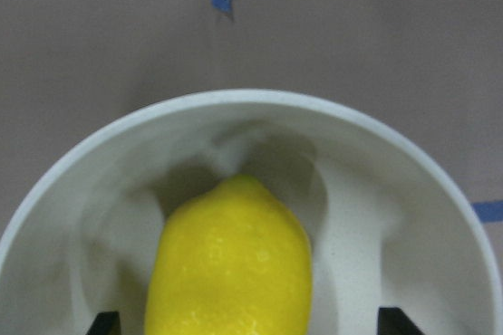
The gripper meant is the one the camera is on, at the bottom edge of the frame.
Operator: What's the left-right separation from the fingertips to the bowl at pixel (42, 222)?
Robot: 63 millimeters to the left
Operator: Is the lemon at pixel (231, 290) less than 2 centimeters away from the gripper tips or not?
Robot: no
